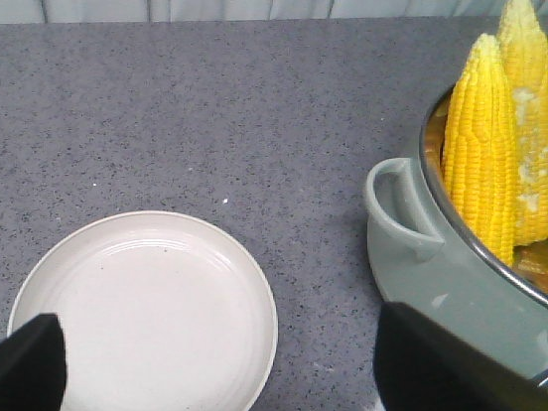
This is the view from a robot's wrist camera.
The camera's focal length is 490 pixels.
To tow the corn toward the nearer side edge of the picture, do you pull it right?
Yes.
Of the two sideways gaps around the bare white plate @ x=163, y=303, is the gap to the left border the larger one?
No.
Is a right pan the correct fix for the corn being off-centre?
Yes.
